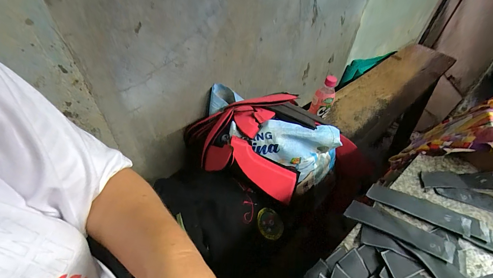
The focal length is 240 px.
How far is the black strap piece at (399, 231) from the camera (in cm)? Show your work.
Endpoints: (348, 206), (454, 253)
Physical size ~ 14.1 cm
Size in the image = sqrt((454 - 348)**2 + (253 - 206)**2) = 116 px
Depth = focal length * physical size / size in the image = 240 * 14.1 / 116 = 29.2 cm
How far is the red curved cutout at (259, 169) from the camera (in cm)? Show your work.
Endpoints: (230, 145), (294, 187)
Physical size ~ 16.5 cm
Size in the image = sqrt((294 - 230)**2 + (187 - 145)**2) = 77 px
Depth = focal length * physical size / size in the image = 240 * 16.5 / 77 = 51.4 cm
